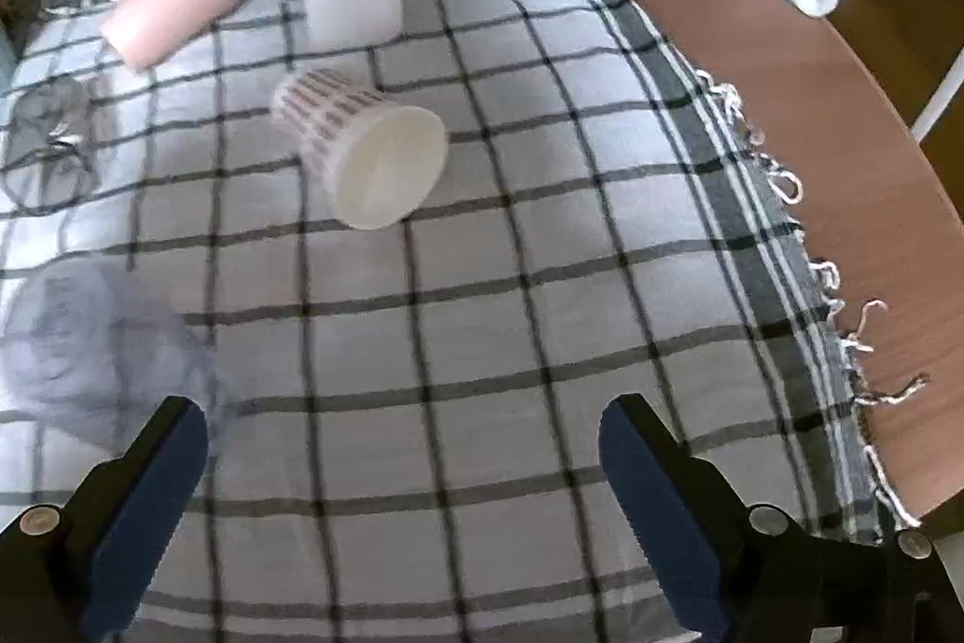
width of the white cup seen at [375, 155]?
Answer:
63 millimeters
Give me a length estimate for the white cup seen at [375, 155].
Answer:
102 millimeters
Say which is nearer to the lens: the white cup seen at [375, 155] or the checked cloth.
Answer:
the checked cloth
